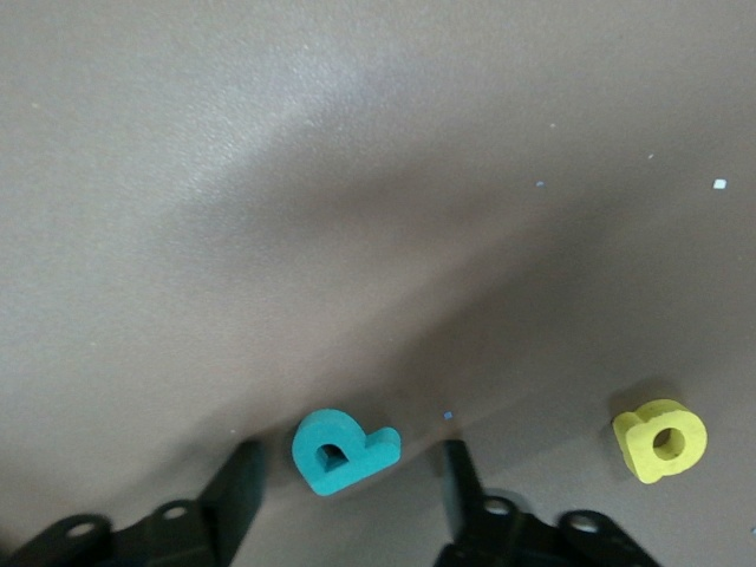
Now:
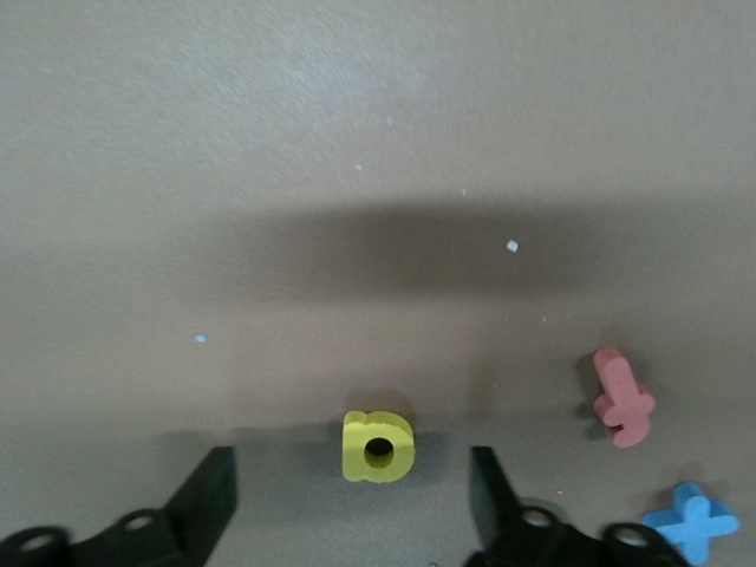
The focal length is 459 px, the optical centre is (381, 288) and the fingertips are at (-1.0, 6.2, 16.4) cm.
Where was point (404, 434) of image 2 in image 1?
[688, 414]
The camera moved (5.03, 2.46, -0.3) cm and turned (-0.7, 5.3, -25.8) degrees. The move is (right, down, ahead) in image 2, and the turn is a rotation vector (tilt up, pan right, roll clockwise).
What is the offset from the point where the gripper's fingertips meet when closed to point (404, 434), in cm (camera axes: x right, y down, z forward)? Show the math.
Same point in image 1: (688, 414)
Lens distortion: small
Without the rotation = (688, 414) rotated by (0.7, -5.3, 25.8) degrees = (552, 508)
Shift in x = 552 - 404 = 148 px
Pixels from centre = 552 - 381 = 171 px
Depth = (focal length * move right - pixels from centre * move ahead) / shift = (459 * 5.03 - 171 * (-0.3)) / 148 = (2308.77 - (-51.3)) / 148 = 2360.07 / 148 = 15.9 cm
Right of the camera = (x - centre x) * depth / focal length = (404 - 381) * 15.9 / 459 = 0.8 cm
Down from the camera = (y - centre y) * depth / focal length = (434 - 288) * 15.9 / 459 = 5.1 cm
From the fingertips = (right, down, depth) - fingertips = (0.8, 5.1, 15.9) - (-1.0, 6.2, 16.4) = (1.8, -1.1, -0.5) cm
Between the fingers? maybe
